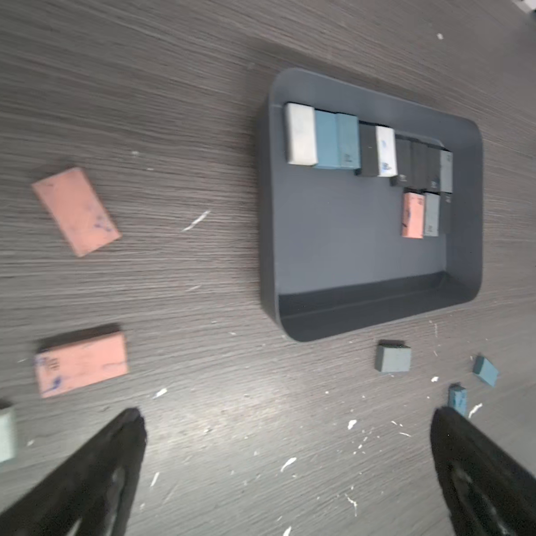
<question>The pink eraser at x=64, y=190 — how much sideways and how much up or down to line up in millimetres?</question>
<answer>126 millimeters to the left and 43 millimeters up</answer>
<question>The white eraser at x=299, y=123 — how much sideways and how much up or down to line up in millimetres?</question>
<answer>15 millimeters to the right and 69 millimeters up</answer>
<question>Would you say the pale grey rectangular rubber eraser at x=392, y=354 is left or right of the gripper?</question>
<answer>Right</answer>
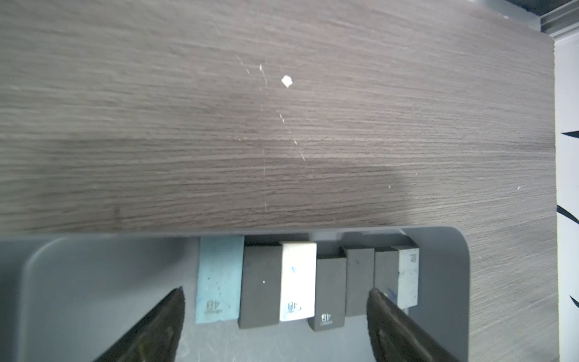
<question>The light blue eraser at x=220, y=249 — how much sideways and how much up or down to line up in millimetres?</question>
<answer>35 millimeters to the left and 5 millimeters up</answer>
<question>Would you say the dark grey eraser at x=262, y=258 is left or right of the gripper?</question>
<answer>Left</answer>
